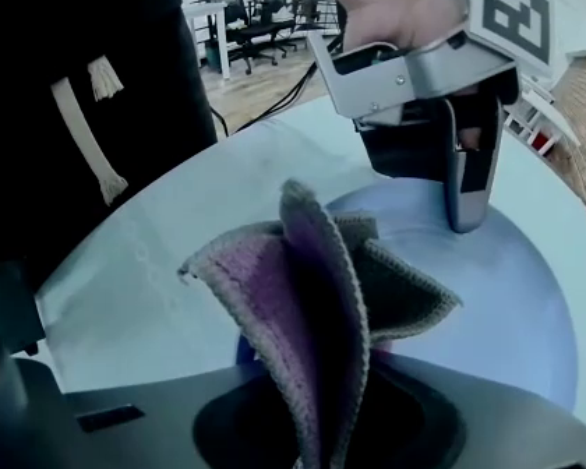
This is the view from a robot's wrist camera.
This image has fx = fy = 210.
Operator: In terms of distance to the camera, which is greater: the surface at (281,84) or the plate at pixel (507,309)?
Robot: It would be the surface at (281,84).
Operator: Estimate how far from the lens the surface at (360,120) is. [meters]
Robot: Approximately 0.116 m.
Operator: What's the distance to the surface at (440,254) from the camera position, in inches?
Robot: Estimated at 5.5 in.
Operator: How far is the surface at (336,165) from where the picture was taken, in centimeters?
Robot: It's about 18.7 cm away.
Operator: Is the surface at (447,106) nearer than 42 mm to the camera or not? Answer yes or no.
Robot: no
